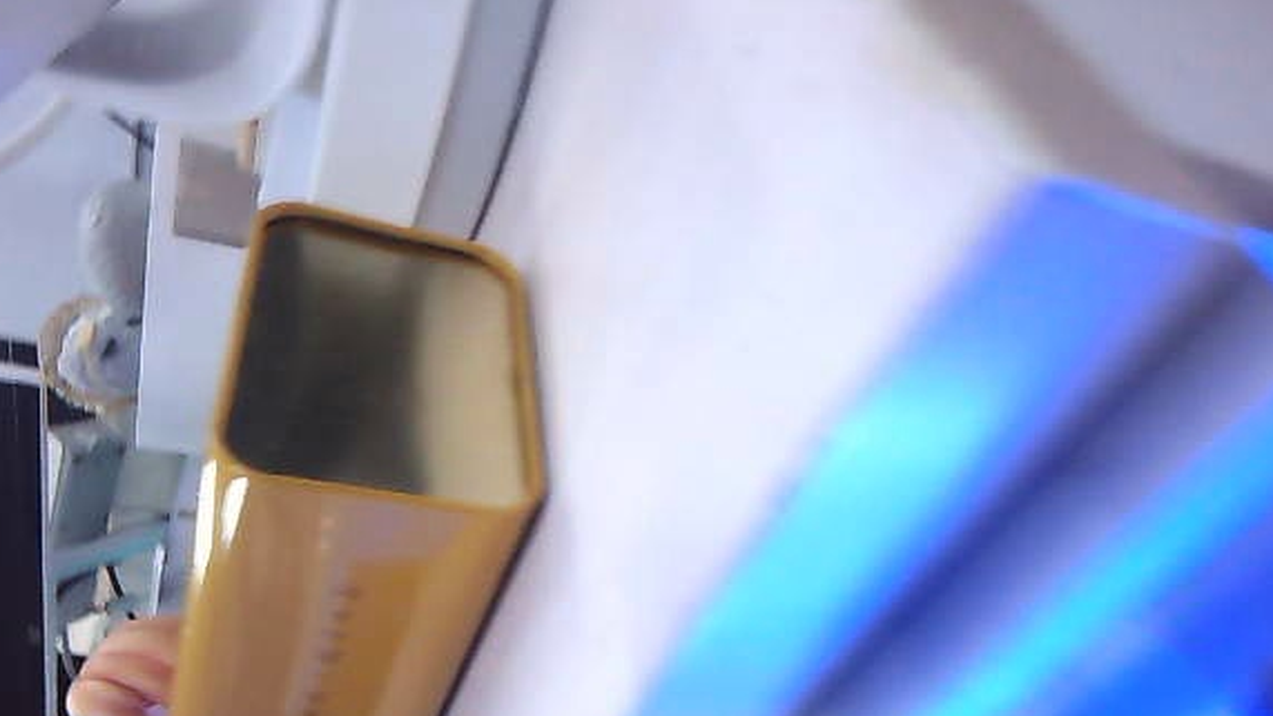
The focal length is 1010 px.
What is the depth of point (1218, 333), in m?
0.094
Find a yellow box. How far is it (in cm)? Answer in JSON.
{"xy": [375, 482], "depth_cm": 17.8}
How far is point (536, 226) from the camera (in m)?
0.236
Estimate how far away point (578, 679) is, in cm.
16.1
